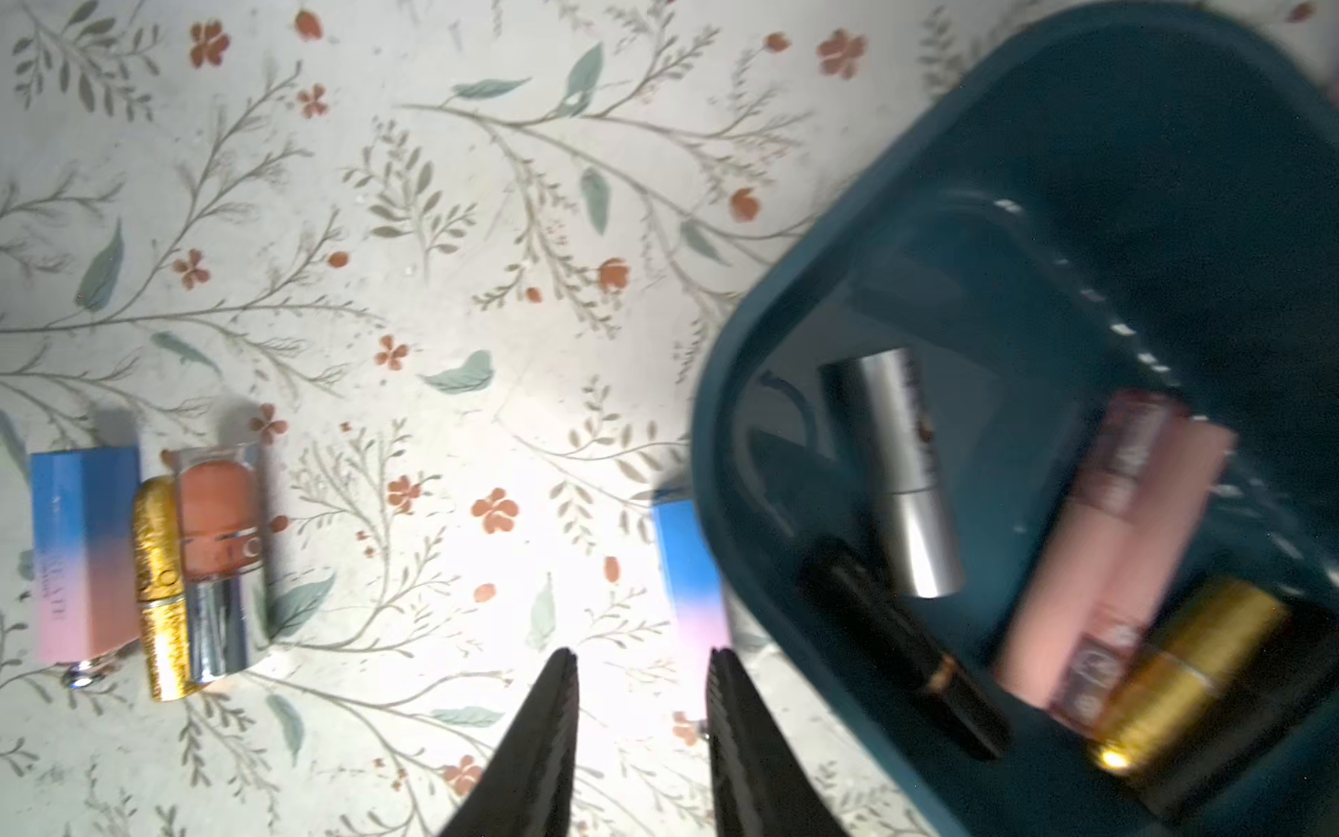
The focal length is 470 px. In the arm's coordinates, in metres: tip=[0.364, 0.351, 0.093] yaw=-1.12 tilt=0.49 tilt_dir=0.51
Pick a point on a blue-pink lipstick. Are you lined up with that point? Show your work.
Blue-pink lipstick: at (690, 572)
Spot straight below the gripper: (659, 579)
Error right in the picture ≈ 0.010 m
Error up in the picture ≈ 0.003 m
Picture right, in the arm's axes = (cos(yaw), sin(yaw)) = (cos(-1.12), sin(-1.12)) = (0.436, -0.900)
Picture up, in the arm's axes = (-sin(yaw), cos(yaw)) = (0.900, 0.436)
Move = error right · picture right + error up · picture up = 0.010 · (0.436, -0.900) + 0.003 · (0.900, 0.436) = (0.007, -0.008) m
New position = tip + move = (0.364, 0.351) + (0.007, -0.008) = (0.371, 0.343) m
Length of the move = √(0.007² + (-0.008)²) = 0.011 m
Lined up (within 0.02 m)? 0.011 < 0.02, so yes
